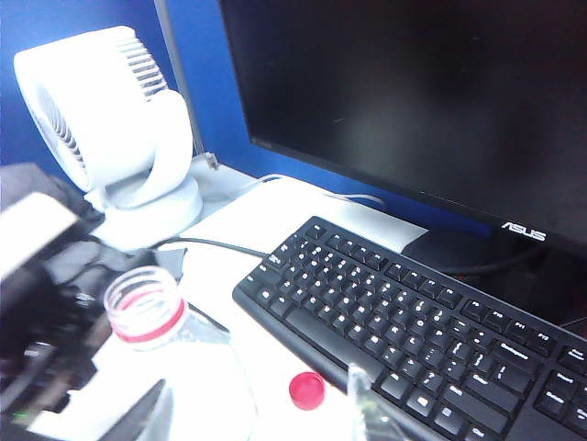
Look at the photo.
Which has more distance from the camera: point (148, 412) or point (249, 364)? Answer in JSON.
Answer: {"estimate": "point (249, 364)"}
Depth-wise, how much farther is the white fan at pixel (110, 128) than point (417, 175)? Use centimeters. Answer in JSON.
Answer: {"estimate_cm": 17.9}
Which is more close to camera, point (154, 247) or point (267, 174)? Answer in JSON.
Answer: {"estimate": "point (154, 247)"}
